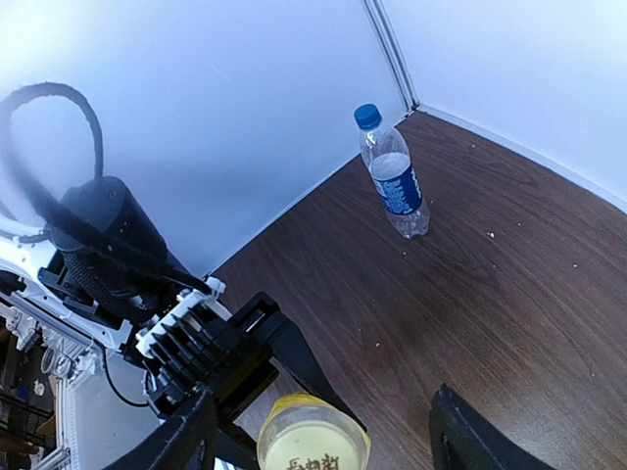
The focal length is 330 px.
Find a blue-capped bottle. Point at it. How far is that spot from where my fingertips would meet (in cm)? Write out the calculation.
Where the fingertips would meet: pixel (323, 411), depth ≈ 9.2 cm
Blue-capped bottle: pixel (386, 157), depth ≈ 40.0 cm
Ahead = object depth - fingertip depth = 40.0 - 9.2 = 30.8 cm
Right of the fingertips ≈ 8.3 cm
Down from the fingertips ≈ -14.9 cm
Distance = sqrt(ahead^2 + right^2 + down^2) = sqrt(30.8^2 + 8.3^2 + (-14.9)^2) = 35.2 cm
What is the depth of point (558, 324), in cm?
33.6
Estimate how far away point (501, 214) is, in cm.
47.1
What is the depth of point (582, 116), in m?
0.364
